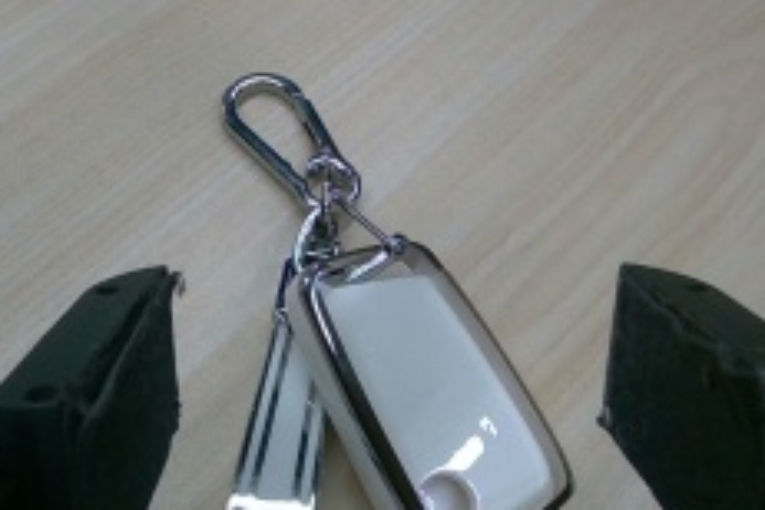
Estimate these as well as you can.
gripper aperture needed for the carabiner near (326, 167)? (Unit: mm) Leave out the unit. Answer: 19
